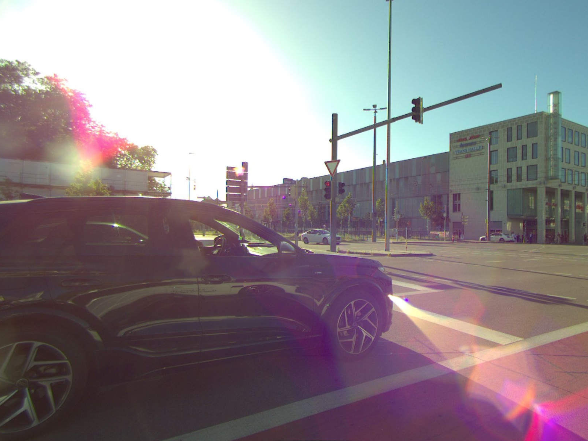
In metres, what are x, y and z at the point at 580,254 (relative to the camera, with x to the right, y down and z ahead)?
(15.20, 1.75, 18.30)

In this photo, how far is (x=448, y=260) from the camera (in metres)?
14.2

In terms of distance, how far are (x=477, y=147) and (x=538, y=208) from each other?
15.6 meters

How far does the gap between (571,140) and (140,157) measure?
77730 mm

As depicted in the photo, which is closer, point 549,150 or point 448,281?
point 448,281

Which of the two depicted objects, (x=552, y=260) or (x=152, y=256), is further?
(x=552, y=260)

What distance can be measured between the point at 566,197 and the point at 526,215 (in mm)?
7230

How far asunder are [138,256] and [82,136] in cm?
5933

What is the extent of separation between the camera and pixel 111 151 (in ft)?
209

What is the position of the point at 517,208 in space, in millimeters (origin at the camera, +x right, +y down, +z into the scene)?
(38915, -2052, 60763)

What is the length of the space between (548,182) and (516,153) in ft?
22.9

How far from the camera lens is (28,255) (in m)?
2.67

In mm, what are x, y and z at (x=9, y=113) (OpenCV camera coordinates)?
(-34633, -12501, 46485)

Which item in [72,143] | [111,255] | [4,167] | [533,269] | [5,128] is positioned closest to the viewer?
[111,255]

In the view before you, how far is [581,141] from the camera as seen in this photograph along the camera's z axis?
6537cm

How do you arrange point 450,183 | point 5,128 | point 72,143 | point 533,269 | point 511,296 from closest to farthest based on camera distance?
point 511,296 → point 533,269 → point 5,128 → point 72,143 → point 450,183

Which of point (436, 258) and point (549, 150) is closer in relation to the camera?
point (436, 258)

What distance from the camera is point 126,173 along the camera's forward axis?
46169mm

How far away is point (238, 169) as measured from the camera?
3350 centimetres

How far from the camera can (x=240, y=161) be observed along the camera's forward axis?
33622mm

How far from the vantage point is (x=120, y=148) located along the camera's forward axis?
7431 cm

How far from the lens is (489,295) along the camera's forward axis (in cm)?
738

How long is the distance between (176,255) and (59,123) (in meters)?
55.5
